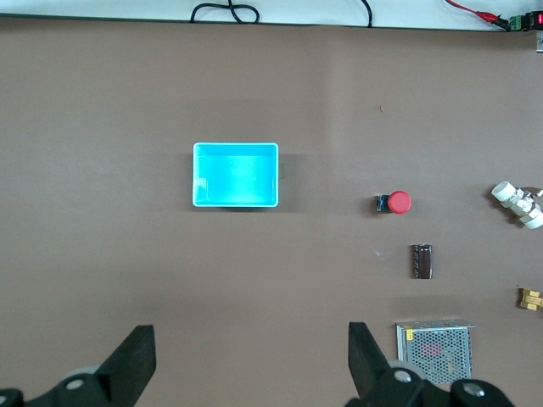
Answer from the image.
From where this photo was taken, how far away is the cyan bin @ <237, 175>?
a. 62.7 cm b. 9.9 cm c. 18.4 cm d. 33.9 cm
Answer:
a.
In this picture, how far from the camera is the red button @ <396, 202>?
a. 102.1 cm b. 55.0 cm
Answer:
b.
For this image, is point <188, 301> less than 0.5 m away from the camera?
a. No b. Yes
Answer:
a.
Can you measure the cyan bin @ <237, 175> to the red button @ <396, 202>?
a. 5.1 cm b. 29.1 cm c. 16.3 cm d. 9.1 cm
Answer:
b.
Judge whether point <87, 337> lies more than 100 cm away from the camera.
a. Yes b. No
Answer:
b.
